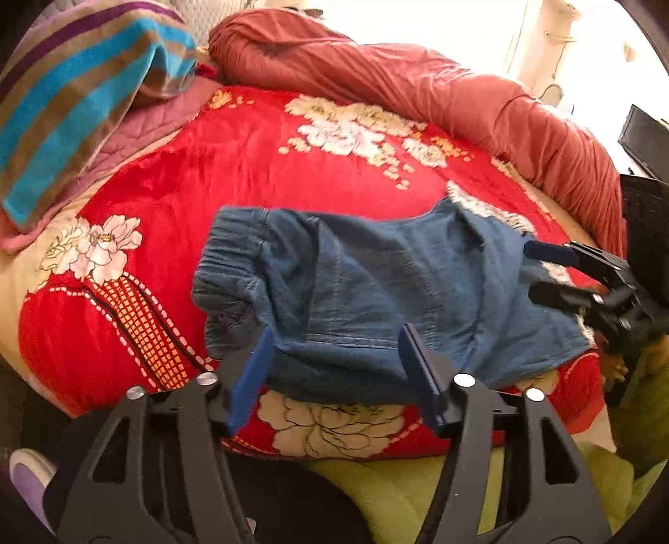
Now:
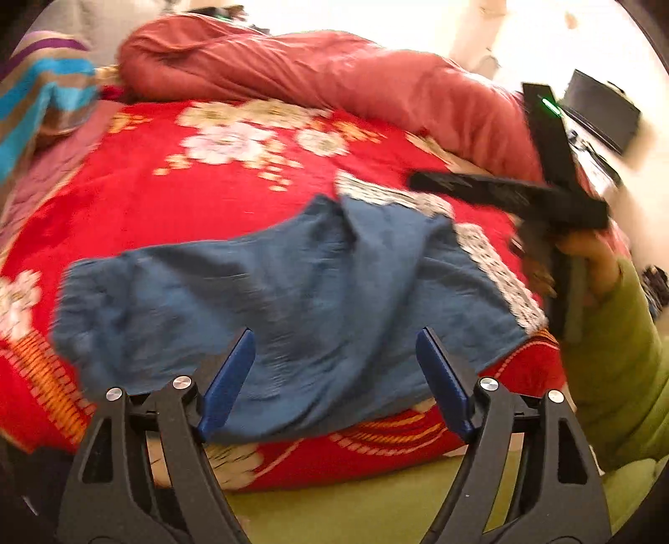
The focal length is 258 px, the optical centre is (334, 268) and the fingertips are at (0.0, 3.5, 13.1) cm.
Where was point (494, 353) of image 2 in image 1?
[566, 354]
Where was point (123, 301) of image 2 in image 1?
[294, 253]
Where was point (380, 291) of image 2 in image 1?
[503, 286]
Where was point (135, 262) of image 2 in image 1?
[305, 219]
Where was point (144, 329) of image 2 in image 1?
[324, 283]
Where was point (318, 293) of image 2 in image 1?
[456, 279]
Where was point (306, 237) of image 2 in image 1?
[444, 231]
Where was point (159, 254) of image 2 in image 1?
[323, 218]
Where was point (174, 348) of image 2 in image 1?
[353, 306]
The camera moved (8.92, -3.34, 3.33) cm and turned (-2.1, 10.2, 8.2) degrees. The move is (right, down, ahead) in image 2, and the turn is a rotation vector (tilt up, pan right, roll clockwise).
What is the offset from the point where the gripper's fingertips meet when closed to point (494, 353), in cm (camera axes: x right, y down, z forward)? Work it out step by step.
In image 1: (566, 354)
Lens distortion: large, but it mostly cancels out here
Corrected for the turn = (566, 354) rotated by (2.1, -10.2, -8.2) degrees = (500, 307)
Disparity in y = 307 - 353 = -46 px
Pixels from centre = 307 - 268 = 39 px
Depth = (focal length × move down - pixels from centre × move ahead) / disparity = (258 × (-3.34) - 39 × 3.33) / (-46) = (-861.72 - 129.87) / (-46) = -991.59 / (-46) = 21.6 cm
Right of the camera ≈ 16.4 cm
Down from the camera ≈ 8.8 cm
Offset = (right, down, depth) - fingertips = (16.4, 8.8, 21.6) - (0.0, 3.5, 13.1) = (16.4, 5.3, 8.5) cm
Between the fingers? no
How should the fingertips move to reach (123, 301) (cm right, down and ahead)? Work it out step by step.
In image 1: (294, 253)
Lens distortion: too large to triangulate
Depth ≈ 13.5 cm
Right of the camera ≈ -14.8 cm
Down from the camera ≈ 2.3 cm
Offset = (right, down, depth) - fingertips = (-14.8, 2.3, 13.5) - (0.0, 3.5, 13.1) = (-14.8, -1.2, 0.4) cm
Between the fingers? no
